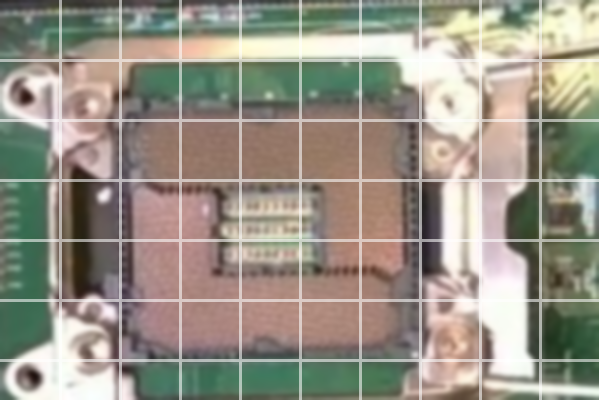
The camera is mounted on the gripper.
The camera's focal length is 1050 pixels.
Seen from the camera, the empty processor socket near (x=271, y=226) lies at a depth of 204 mm.
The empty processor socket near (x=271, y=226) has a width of 56 mm.
